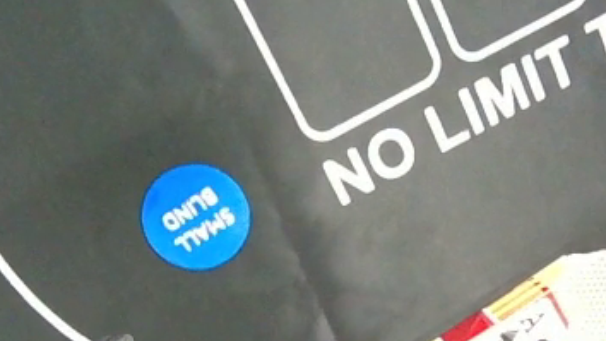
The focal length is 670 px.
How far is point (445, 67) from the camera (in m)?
0.311
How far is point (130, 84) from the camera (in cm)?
29.4
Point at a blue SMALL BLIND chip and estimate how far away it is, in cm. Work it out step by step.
Location: (194, 215)
Opposite edges: (147, 192), (245, 241)
Size in the image = √((245 - 147)² + (241 - 192)²) = 110 px
Actual size ≈ 5.0 cm
Depth = focal length × actual size / size in the image = 670 × 5.0 / 110 = 30.5 cm
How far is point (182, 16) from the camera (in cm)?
28.9
